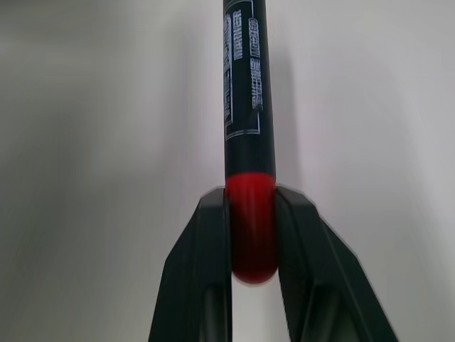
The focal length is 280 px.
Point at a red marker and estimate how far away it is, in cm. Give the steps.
Location: (249, 122)
Edges: (225, 142), (273, 140)
Size in pixels = sqrt((273 - 225)**2 + (142 - 140)**2) = 48 px
True size ~ 1.6 cm
Depth = focal length * true size / size in pixels = 280 * 1.6 / 48 = 9.3 cm
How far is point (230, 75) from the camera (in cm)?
9.9
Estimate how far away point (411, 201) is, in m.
0.144
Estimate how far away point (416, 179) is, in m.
0.149
